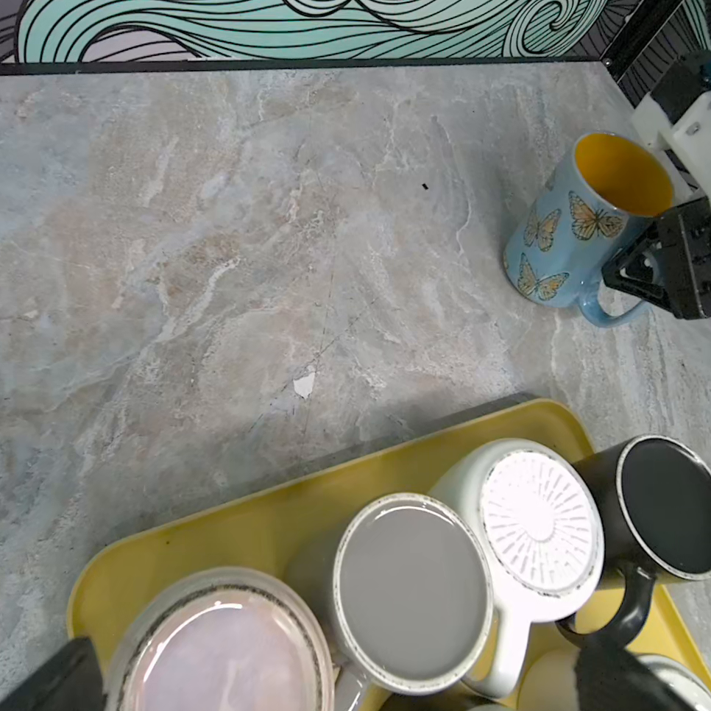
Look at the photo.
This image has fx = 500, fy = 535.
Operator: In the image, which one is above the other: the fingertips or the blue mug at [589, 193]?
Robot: The blue mug at [589, 193]
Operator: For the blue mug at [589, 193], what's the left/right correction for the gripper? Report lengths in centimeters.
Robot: 19.0 cm to the right
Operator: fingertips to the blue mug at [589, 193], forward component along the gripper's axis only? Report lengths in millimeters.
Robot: Roughly 317 mm
